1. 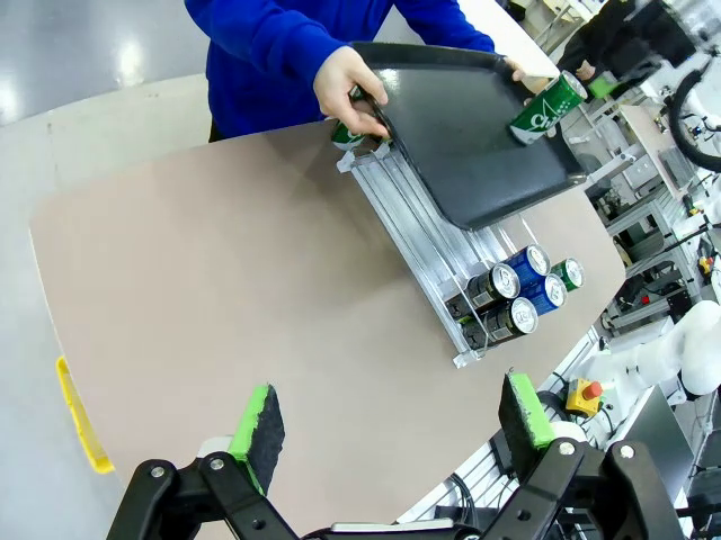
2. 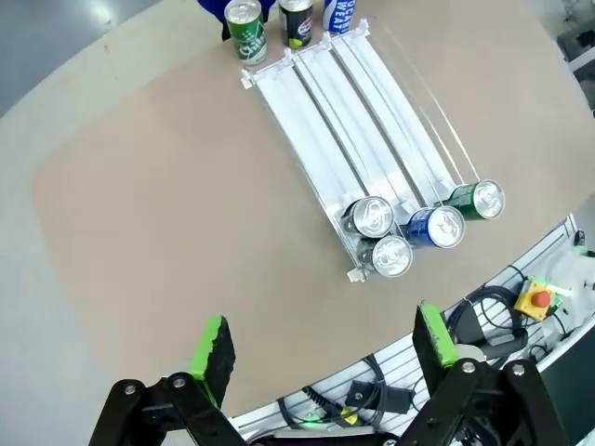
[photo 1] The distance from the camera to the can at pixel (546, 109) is 57.5 cm.
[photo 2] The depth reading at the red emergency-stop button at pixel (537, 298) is 58.7 cm.
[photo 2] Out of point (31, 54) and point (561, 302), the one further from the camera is point (31, 54).
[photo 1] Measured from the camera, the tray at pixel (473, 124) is 60.1 cm away.
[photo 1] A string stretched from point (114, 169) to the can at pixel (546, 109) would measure 149.3 cm.
